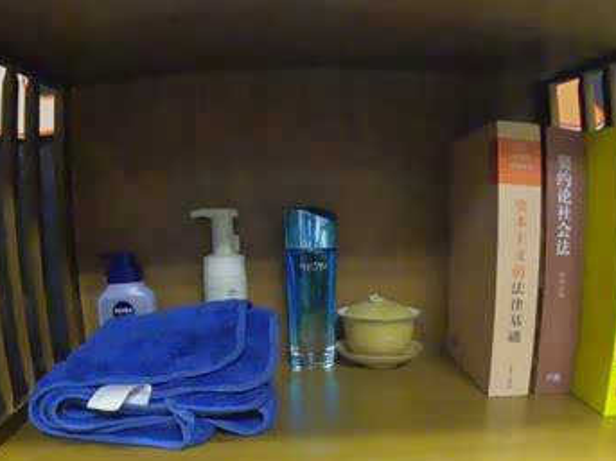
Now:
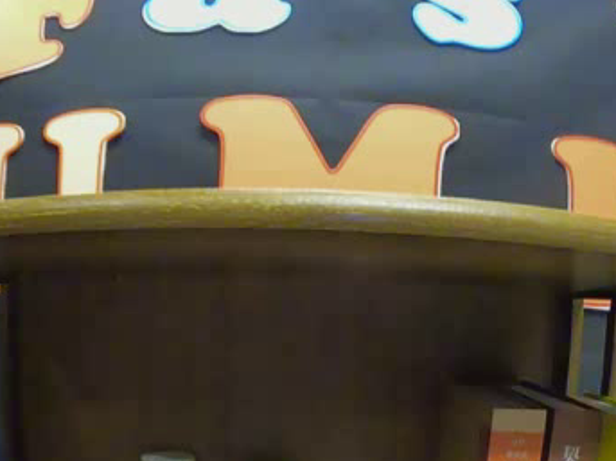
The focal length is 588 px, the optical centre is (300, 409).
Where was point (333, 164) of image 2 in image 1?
hidden
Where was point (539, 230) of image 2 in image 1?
out of view
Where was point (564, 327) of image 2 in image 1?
[544, 100]
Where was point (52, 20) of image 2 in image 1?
out of view
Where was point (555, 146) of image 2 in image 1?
out of view
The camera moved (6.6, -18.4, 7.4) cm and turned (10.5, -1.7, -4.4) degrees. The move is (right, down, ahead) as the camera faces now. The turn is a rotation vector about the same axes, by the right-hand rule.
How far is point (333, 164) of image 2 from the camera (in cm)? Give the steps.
In image 1: hidden, so can't triangulate
Estimated depth ≈ 67.9 cm
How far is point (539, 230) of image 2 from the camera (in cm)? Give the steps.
In image 1: out of view, so can't triangulate
Estimated depth ≈ 18.1 cm
